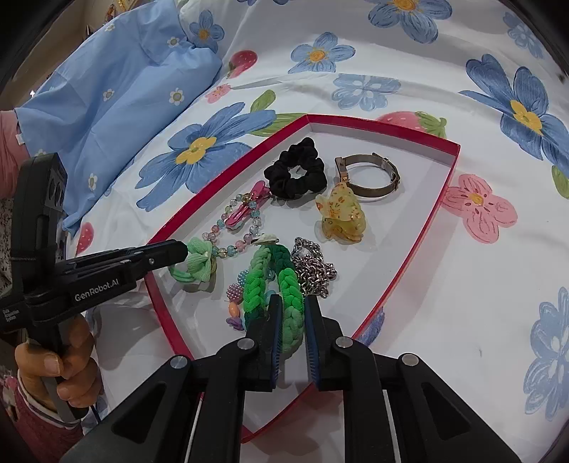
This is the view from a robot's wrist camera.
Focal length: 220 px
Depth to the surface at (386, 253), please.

Approx. 146 mm

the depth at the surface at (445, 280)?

Approx. 119 mm

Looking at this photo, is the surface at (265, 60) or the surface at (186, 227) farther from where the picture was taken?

The surface at (265, 60)

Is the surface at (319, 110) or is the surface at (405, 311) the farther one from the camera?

The surface at (319, 110)

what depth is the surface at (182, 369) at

Approx. 61 mm

